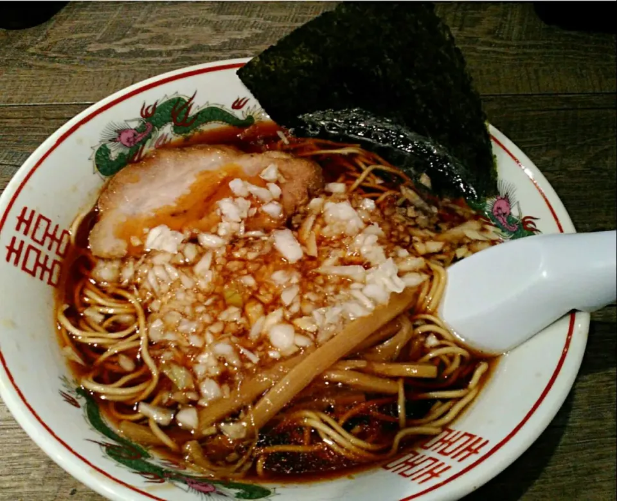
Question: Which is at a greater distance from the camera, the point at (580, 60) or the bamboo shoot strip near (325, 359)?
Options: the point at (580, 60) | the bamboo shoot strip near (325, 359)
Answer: the point at (580, 60)

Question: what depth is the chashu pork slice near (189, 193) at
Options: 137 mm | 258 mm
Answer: 258 mm

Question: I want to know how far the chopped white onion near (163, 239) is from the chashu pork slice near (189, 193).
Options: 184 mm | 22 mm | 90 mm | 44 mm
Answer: 22 mm

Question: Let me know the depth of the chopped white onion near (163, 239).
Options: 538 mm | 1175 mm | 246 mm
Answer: 246 mm

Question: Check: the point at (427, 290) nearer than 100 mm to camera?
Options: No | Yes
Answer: No

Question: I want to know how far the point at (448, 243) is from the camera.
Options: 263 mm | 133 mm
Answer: 263 mm

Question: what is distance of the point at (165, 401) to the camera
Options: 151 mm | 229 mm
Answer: 229 mm

